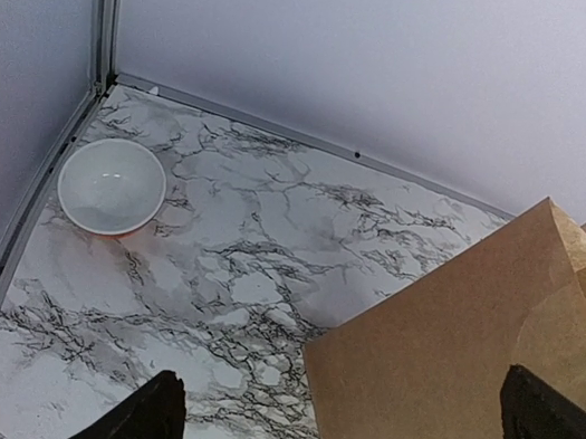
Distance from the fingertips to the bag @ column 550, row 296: 13 centimetres.
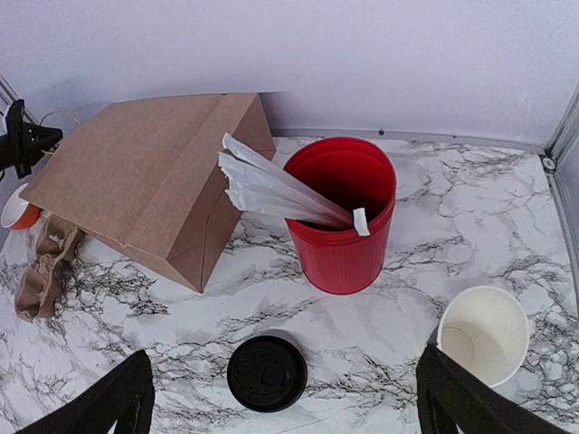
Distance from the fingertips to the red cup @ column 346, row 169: 25 centimetres.
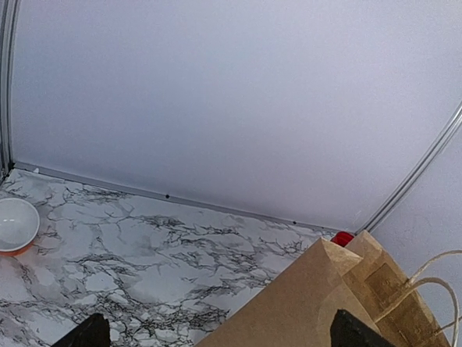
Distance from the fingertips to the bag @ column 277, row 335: 20 centimetres.
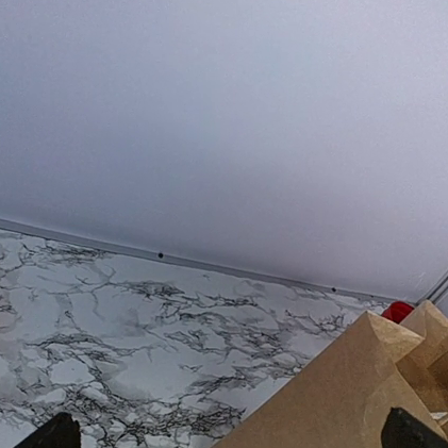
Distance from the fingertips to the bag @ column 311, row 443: 20 centimetres.
